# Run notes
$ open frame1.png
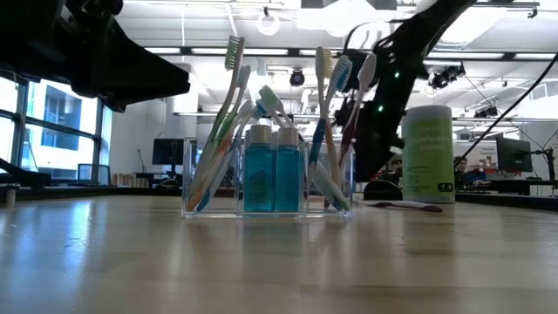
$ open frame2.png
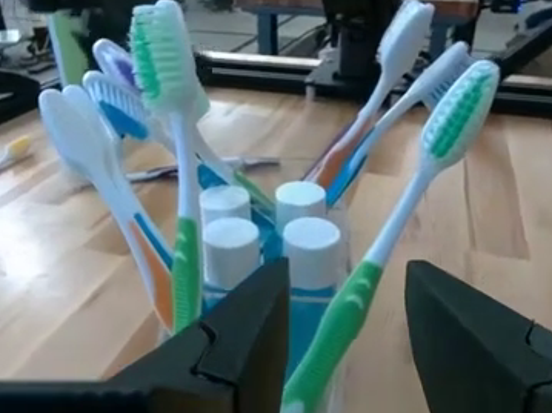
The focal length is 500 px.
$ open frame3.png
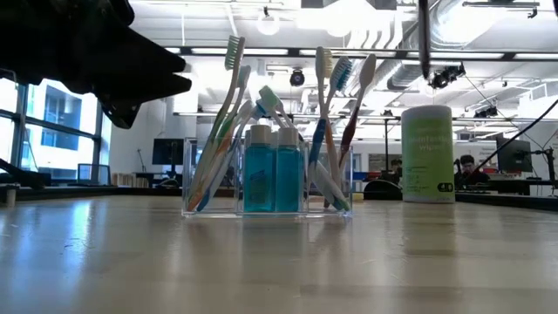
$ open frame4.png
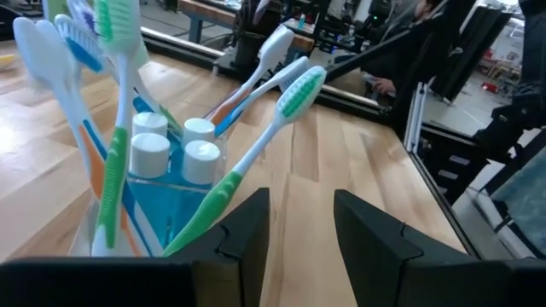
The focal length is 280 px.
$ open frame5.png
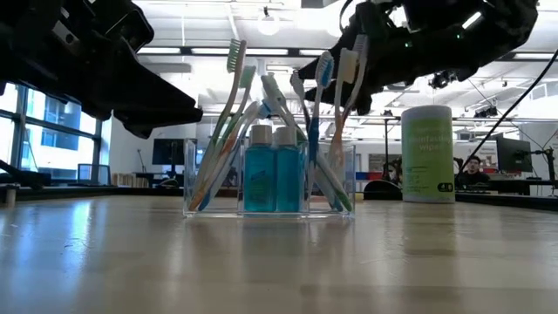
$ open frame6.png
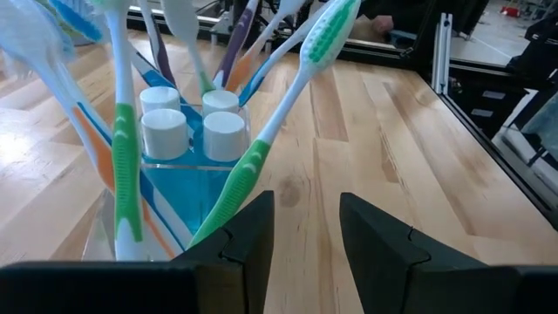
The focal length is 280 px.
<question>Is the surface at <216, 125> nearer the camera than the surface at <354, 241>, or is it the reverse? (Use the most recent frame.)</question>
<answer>surface at <354, 241></answer>
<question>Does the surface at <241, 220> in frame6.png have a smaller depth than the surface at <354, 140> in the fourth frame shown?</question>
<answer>yes</answer>
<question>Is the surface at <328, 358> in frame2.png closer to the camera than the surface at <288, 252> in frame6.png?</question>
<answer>yes</answer>
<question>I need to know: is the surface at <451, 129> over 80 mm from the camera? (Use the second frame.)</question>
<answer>yes</answer>
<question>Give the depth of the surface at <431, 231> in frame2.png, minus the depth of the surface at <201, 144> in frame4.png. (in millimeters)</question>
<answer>183</answer>
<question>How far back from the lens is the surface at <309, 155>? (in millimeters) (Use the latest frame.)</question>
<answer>306</answer>
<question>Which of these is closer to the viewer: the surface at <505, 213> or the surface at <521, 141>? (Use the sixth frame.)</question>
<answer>surface at <505, 213></answer>
